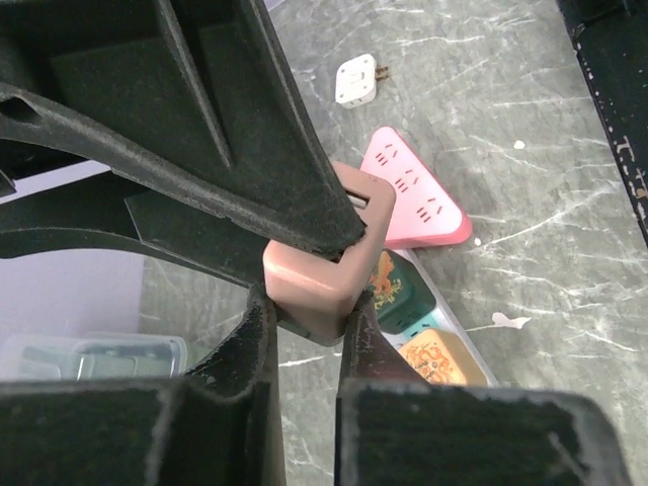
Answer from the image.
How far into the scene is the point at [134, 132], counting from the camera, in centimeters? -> 10.9 cm
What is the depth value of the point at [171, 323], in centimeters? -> 68.7 cm
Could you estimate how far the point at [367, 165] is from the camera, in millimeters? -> 465 mm
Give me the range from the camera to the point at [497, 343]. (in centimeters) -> 39.4 cm
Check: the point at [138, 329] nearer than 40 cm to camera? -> no
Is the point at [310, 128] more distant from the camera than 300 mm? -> no
